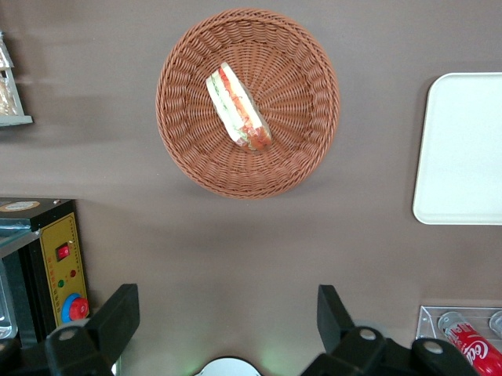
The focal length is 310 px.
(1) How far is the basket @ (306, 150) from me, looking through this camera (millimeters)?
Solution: The basket @ (306, 150) sits about 519 mm away.
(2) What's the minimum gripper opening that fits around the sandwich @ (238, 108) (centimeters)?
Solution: Approximately 5.2 cm.
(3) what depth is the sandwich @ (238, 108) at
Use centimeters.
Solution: Close to 43.5 cm.
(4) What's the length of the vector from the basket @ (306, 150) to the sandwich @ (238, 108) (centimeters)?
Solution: 14.8 cm or so.
